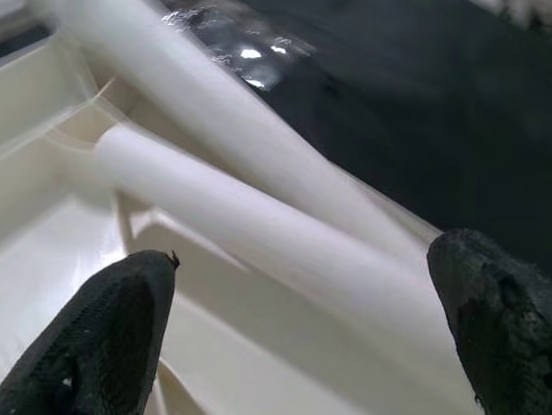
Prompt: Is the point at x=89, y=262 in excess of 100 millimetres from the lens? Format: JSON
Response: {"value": true}

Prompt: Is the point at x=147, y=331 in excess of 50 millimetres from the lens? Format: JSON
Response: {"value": true}

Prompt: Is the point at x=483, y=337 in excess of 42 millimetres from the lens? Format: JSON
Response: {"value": true}

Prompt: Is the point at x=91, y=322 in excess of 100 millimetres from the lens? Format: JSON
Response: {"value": false}

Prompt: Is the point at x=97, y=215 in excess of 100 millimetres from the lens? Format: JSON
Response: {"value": true}

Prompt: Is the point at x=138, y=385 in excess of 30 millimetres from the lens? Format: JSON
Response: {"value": true}

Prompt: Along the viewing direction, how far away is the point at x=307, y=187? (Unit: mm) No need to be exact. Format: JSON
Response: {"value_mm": 176}

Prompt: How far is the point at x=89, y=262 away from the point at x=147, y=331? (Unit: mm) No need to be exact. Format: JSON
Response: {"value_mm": 126}

